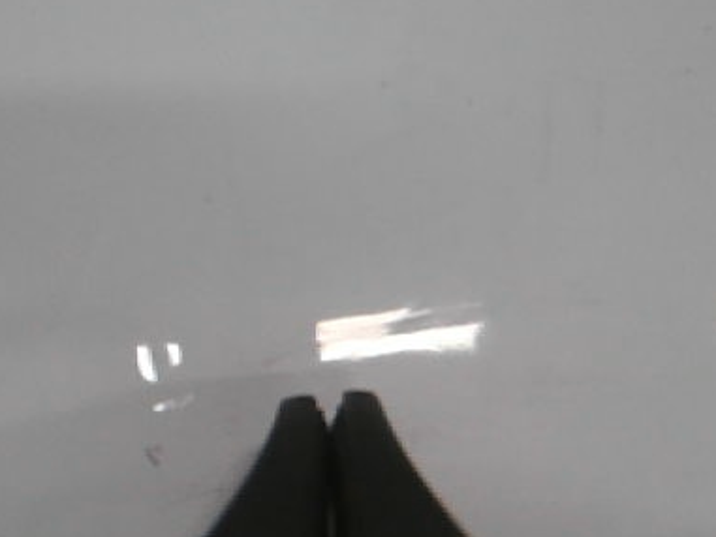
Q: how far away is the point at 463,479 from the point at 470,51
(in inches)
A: around 2.7 inches
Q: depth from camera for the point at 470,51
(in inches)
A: around 5.8 inches
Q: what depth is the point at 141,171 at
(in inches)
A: around 5.6 inches
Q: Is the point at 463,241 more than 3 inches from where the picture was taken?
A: yes
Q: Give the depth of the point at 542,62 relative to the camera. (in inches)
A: around 5.8 inches
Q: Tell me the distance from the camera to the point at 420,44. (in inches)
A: around 5.7 inches
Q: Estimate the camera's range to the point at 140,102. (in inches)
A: around 5.6 inches
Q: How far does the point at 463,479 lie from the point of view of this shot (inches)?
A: around 6.0 inches
